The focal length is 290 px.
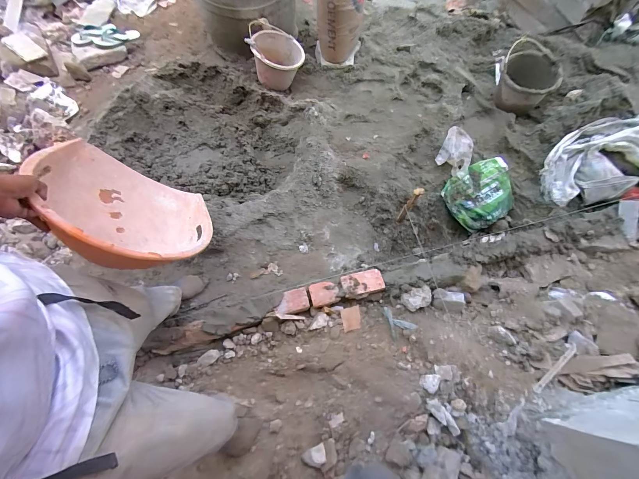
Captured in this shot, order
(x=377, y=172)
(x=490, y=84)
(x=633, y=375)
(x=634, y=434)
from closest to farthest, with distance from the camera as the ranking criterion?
1. (x=634, y=434)
2. (x=633, y=375)
3. (x=377, y=172)
4. (x=490, y=84)

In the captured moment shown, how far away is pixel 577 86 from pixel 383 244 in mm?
1192

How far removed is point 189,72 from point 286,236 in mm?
1133

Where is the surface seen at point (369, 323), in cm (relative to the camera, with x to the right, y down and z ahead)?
(19.2, 32.5, 111.1)

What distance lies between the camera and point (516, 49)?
4.737ft

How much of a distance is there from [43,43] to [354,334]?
8.039ft

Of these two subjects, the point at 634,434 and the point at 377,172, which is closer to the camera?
the point at 634,434

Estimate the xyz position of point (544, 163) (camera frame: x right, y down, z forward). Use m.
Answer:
(1.067, -0.361, 1.363)

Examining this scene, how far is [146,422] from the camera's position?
0.469m

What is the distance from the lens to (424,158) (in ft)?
4.689

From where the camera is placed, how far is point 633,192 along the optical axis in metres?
1.298

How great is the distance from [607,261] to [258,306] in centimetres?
145.5

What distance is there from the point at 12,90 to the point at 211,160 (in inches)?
46.40

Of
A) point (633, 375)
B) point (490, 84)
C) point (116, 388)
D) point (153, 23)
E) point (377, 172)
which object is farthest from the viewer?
point (153, 23)

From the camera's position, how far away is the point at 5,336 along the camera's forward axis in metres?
0.269

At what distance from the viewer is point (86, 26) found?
6.103 ft

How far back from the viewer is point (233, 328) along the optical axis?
1.048 metres

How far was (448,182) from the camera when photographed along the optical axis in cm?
134.4

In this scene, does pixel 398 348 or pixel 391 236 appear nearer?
pixel 398 348

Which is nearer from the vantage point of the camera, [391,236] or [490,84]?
[391,236]

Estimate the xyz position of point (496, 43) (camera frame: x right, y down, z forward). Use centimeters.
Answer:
(96.2, -106.9, 156.5)

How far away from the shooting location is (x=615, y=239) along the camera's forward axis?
1216 millimetres

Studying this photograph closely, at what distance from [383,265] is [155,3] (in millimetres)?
2447
